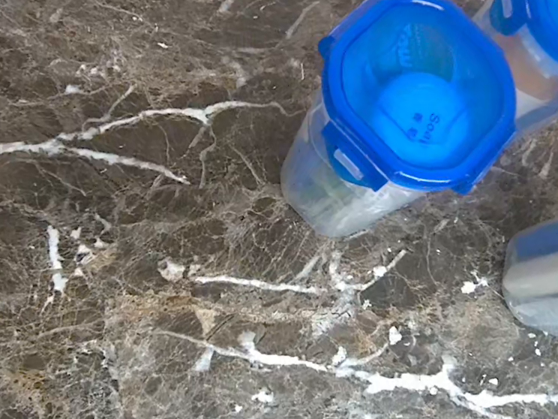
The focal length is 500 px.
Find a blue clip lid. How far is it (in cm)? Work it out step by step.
Location: (415, 73)
Opposite edges: (323, 92), (514, 92)
Size in the image = 514 − 323 = 191 px
Actual size ≈ 8.5 cm
Depth = focal length × actual size / size in the image = 500 × 8.5 / 191 = 22.3 cm
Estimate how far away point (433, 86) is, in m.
0.213
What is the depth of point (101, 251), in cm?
31.8
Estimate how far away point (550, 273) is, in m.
0.299
